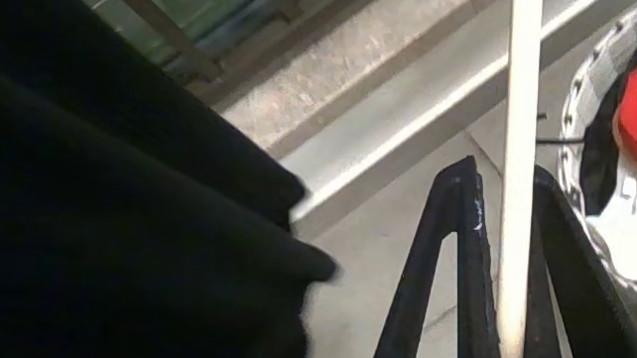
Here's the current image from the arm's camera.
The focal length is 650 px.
The distance between the camera and pixel column 630, row 179 comes out to 59.5 cm.
Pixel column 467, row 98 lies at a distance from pixel column 475, row 104 of about 2.1 cm.
Depth-wise, pixel column 467, row 98 exceeds pixel column 620, row 252 by 43.9 cm.
The distance between the lens and pixel column 475, row 104 is 100.6 cm.
The z-distance from the camera to pixel column 426, row 135 is 101.4 cm.
The distance between the lens and pixel column 384, row 5 is 86.0 cm.
The depth at pixel column 394, row 51 is 83.4 cm.
